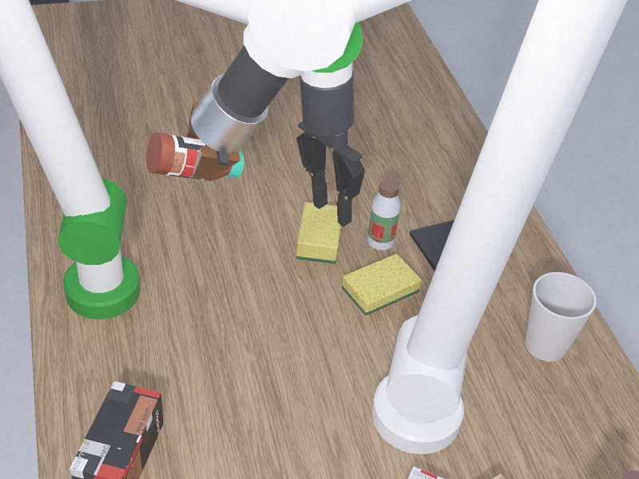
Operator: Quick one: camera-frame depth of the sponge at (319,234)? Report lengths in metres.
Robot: 1.4 m
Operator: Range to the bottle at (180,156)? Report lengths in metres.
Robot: 1.0 m
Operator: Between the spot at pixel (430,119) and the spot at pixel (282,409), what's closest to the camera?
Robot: The spot at pixel (282,409)
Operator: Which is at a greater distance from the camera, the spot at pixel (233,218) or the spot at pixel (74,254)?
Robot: The spot at pixel (233,218)
